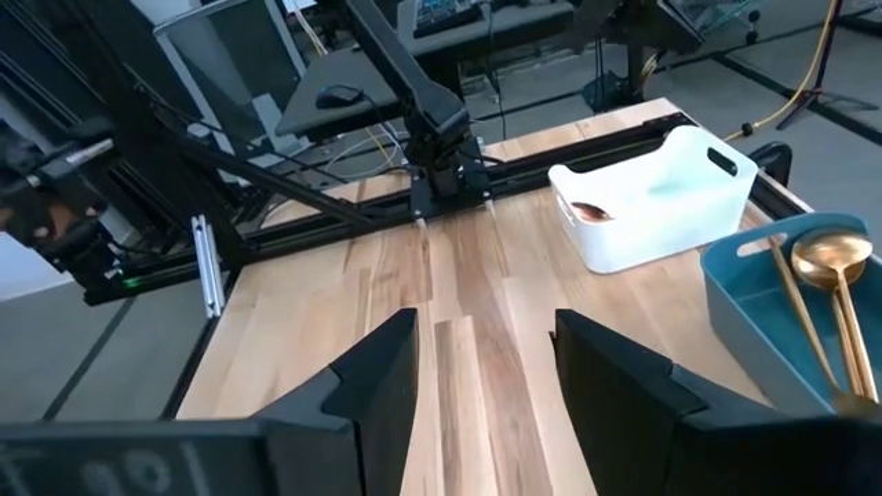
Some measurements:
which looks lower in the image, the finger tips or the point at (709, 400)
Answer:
The point at (709, 400).
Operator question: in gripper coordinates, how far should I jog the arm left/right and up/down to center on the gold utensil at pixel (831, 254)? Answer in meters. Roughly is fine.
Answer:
Right by 0.31 m / down by 0.08 m.
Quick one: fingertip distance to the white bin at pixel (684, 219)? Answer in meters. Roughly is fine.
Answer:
Approximately 0.44 m.
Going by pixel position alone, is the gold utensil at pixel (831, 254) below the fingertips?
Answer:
No.
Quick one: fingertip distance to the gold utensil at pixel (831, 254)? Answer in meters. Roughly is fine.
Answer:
Approximately 0.41 m.
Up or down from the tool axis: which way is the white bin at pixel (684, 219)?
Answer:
Down.
